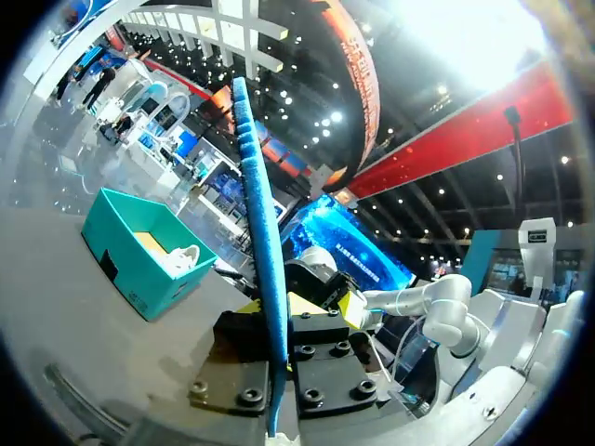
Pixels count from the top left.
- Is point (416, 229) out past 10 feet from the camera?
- yes
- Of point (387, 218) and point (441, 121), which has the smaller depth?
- point (441, 121)
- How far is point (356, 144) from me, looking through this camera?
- 16.9 feet
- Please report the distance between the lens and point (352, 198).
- 22.6 feet
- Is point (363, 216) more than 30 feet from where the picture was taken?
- no
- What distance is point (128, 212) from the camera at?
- 1.5 feet
